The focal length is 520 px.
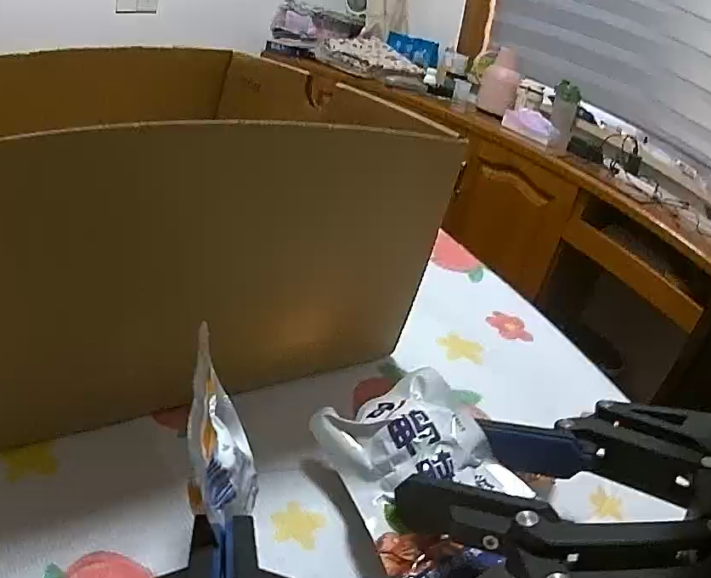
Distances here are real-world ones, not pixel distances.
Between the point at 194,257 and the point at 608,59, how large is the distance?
182.3cm

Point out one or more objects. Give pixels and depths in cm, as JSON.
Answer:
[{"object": "open cardboard box", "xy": [30, 277], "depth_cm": 14.0}, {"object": "wooden desk", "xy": [572, 173], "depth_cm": 123.8}]

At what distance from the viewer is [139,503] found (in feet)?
0.55

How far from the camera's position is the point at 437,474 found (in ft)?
0.57

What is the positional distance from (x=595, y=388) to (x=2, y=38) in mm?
2088

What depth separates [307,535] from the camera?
0.18 metres

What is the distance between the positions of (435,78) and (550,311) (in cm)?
91.8

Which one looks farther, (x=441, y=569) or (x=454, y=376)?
(x=454, y=376)

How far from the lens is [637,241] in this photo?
1.24 metres

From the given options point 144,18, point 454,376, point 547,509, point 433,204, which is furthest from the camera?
point 144,18

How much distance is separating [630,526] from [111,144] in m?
0.18

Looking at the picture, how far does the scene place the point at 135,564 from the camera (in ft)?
0.48

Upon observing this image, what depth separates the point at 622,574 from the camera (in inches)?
4.21

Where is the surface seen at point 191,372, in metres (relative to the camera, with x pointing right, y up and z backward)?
(-0.069, -0.035, -0.210)

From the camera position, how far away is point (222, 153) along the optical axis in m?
0.16

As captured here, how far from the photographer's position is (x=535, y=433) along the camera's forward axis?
0.18m

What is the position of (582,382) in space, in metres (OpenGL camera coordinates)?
(0.160, -0.056, -0.335)

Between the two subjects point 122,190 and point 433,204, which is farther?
point 433,204
